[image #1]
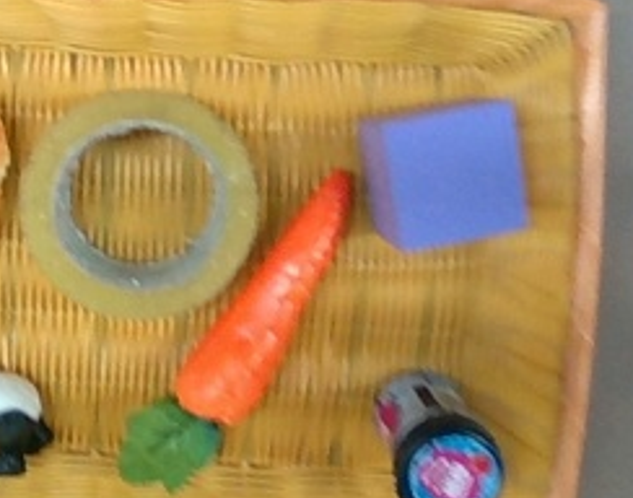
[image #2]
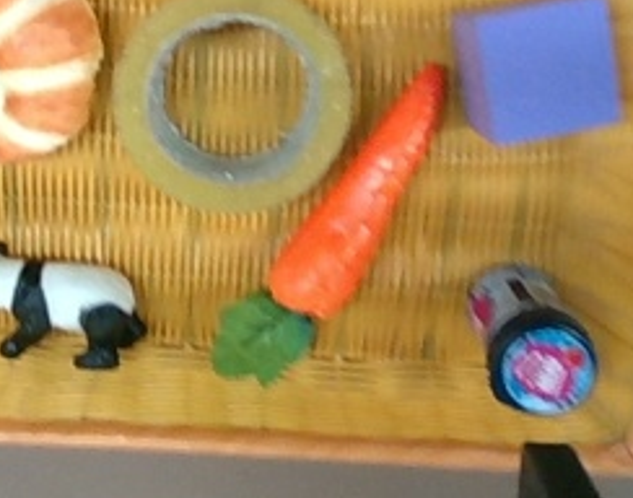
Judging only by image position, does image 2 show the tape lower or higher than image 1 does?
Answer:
higher
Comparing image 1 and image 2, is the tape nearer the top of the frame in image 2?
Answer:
yes
